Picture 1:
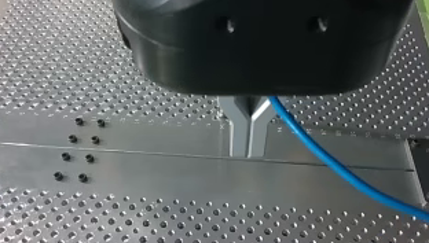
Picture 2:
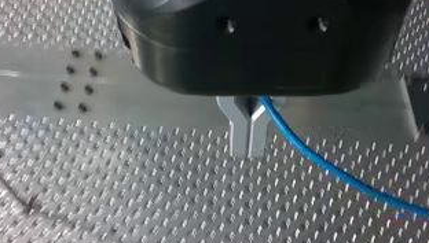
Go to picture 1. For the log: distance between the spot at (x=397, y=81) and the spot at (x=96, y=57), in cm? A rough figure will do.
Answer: Somewhere around 47 centimetres.
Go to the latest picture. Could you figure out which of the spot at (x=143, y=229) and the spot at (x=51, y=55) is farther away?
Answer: The more distant is the spot at (x=51, y=55).
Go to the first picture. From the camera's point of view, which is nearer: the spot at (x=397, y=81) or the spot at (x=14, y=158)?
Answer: the spot at (x=14, y=158)
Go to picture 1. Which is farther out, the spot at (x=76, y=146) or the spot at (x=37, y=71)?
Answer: That's the spot at (x=37, y=71).
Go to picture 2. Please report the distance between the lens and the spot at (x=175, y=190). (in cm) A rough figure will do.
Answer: Close to 46 centimetres.
